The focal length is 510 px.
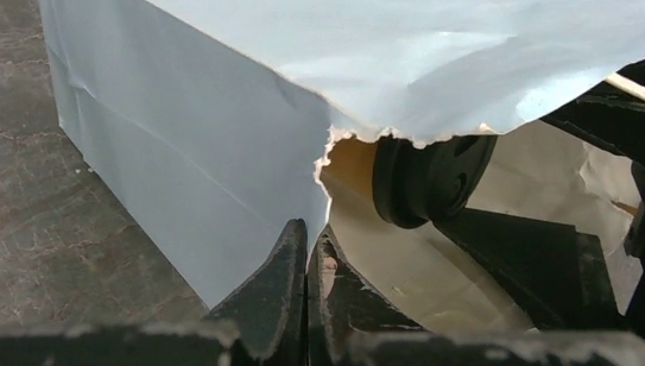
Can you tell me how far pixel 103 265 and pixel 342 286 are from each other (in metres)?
0.246

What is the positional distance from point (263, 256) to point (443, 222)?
115mm

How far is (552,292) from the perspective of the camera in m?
0.215

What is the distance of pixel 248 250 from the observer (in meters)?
0.171

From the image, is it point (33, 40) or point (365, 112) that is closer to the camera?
point (365, 112)

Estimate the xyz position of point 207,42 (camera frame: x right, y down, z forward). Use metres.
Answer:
(-0.034, -0.041, 0.150)

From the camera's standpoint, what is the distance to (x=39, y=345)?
33mm

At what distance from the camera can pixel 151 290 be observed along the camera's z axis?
31.1cm

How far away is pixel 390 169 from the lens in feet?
0.752

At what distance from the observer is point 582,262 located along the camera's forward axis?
229 mm

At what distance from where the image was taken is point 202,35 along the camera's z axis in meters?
0.150

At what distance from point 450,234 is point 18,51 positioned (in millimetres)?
279

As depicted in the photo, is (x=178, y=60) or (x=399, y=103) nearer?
(x=399, y=103)

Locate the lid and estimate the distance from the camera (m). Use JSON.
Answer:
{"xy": [432, 172], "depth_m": 0.231}

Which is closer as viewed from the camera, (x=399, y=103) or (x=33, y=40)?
(x=399, y=103)

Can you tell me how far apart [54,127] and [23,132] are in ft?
0.056

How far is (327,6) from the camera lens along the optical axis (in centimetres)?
16.6

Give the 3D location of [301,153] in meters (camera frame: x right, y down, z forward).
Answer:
(-0.006, -0.007, 0.131)
